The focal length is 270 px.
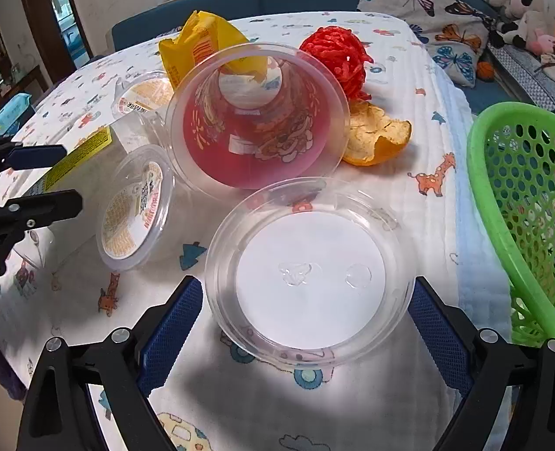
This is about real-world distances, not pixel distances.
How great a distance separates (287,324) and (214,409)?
0.054m

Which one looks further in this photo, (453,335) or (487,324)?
(487,324)

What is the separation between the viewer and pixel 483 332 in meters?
0.062

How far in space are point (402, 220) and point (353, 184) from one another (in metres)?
0.037

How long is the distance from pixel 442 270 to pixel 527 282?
0.177ft

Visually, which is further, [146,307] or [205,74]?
[146,307]

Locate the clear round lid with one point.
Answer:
[309, 272]

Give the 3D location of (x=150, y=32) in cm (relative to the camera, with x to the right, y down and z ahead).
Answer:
(-77.5, -108.1, 113.8)

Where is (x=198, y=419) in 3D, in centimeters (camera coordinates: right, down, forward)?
(-3.9, 9.0, 9.7)

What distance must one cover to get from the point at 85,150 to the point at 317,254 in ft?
0.517

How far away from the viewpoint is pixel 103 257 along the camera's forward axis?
0.126m

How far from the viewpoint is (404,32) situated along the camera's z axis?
1.008 feet

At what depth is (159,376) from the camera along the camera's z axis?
0.071 metres

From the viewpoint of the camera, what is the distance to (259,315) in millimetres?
123

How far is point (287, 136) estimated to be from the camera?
0.162 metres

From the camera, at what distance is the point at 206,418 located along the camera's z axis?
0.097 m

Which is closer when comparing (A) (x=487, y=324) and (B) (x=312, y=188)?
(A) (x=487, y=324)

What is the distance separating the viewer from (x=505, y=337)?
87 millimetres
